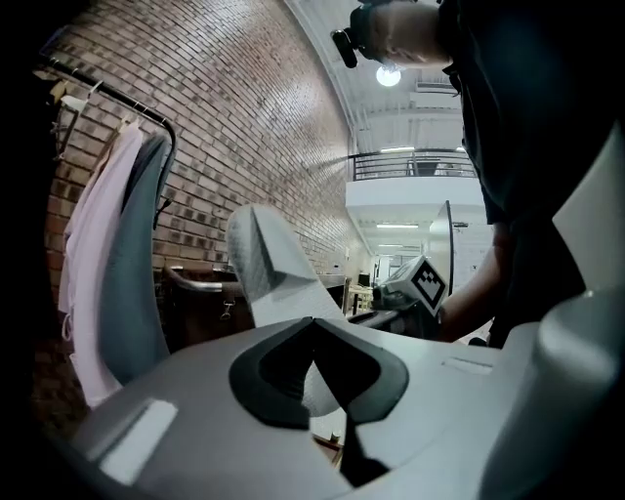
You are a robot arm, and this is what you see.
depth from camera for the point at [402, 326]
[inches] 6.2 inches
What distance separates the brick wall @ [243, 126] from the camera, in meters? 0.773 meters
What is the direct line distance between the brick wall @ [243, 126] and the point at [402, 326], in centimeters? 124.9 centimeters
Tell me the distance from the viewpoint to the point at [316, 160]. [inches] 70.9 inches
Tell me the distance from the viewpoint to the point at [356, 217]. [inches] 148.6 inches
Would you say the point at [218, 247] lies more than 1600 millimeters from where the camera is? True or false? false
